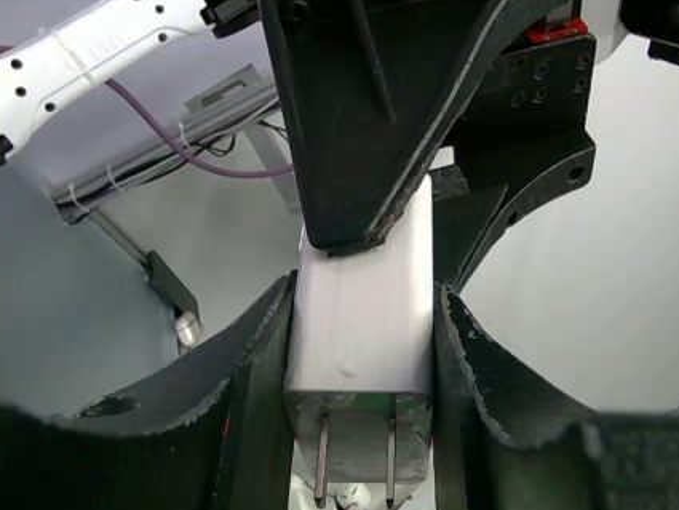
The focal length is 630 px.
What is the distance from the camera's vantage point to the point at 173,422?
67 millimetres

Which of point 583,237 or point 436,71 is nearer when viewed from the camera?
point 436,71

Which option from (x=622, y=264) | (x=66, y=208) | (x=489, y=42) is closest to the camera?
(x=489, y=42)

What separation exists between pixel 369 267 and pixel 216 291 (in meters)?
1.062

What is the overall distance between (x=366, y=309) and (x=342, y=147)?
1.44 inches

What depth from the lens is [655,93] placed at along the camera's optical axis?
1019 mm

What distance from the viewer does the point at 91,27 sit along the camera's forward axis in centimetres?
46.9

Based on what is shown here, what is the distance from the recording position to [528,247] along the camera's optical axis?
1217 mm

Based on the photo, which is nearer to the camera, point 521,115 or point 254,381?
point 254,381

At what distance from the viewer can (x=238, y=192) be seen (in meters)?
1.019

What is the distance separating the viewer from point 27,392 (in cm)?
61.8

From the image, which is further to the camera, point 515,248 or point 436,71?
point 515,248

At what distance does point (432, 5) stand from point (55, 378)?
624mm

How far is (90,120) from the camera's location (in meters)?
0.799

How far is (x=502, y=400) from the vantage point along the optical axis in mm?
78

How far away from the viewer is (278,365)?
0.099m

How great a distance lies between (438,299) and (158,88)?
74.4 centimetres

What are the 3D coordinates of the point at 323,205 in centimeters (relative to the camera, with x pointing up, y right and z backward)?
(1.0, -0.3, -12.8)

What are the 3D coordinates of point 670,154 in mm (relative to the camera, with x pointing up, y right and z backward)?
(192, 633, -1134)

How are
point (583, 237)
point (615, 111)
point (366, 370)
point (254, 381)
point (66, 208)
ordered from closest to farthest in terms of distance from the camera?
point (254, 381) < point (366, 370) < point (66, 208) < point (615, 111) < point (583, 237)

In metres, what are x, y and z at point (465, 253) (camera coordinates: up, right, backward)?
(0.001, 0.039, -0.193)

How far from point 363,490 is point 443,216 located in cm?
86.5

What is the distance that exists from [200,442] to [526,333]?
4.779 ft
